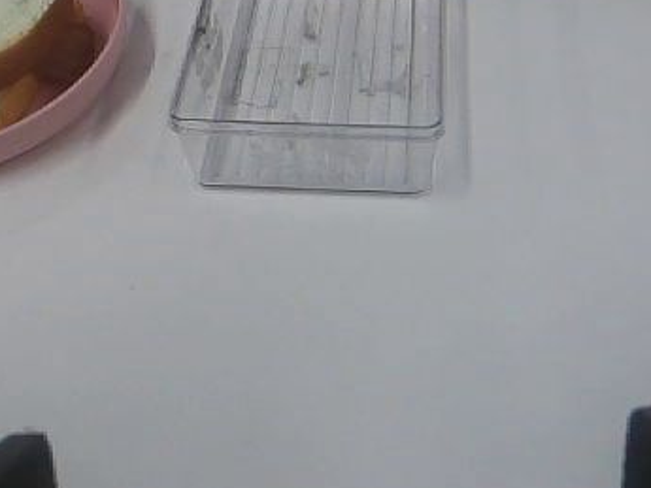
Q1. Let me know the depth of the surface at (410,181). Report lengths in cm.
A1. Estimated at 47.1 centimeters.

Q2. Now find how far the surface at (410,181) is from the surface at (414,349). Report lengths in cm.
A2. approx 9.4 centimeters

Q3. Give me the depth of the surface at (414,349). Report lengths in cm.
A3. That's 41.8 centimeters.

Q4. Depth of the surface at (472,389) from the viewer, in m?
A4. It's 0.404 meters away.

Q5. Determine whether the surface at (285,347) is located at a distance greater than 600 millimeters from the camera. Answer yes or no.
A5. No.

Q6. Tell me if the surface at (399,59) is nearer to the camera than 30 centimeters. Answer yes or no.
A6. No.

